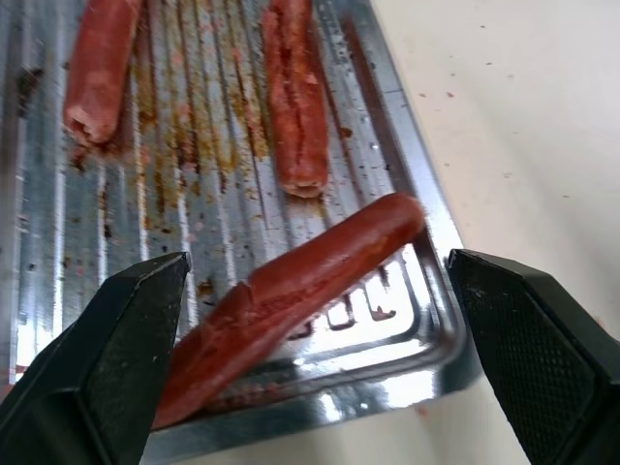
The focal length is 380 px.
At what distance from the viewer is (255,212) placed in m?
0.124

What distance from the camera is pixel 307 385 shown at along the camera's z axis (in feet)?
0.332

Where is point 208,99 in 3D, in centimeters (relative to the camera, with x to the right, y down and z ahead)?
(-3.5, -4.9, 14.0)

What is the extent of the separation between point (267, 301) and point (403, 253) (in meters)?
0.045

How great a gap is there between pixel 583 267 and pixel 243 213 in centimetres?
11.4

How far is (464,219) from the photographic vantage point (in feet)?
0.424

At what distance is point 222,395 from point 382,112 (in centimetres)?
10.7

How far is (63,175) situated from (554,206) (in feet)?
0.557

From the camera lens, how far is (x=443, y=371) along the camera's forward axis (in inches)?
3.91

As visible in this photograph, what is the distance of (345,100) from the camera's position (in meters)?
0.141

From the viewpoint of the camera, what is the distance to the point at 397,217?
0.333ft

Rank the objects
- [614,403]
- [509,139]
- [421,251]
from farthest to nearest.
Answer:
[509,139] > [421,251] > [614,403]

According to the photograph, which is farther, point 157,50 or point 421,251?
point 157,50

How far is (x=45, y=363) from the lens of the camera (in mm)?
57

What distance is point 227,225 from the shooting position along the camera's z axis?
122 mm

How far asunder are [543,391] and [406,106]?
10.6 cm

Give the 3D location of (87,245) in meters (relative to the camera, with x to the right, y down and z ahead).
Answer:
(-0.067, 0.005, 0.117)

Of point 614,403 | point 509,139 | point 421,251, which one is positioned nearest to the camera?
point 614,403

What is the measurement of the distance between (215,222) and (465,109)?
0.105 meters

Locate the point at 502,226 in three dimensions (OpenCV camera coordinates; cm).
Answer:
(6.7, -0.2, 12.9)

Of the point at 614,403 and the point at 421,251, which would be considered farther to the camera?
the point at 421,251

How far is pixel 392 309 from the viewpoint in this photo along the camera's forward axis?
0.109 m

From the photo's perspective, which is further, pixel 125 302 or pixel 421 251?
pixel 421 251
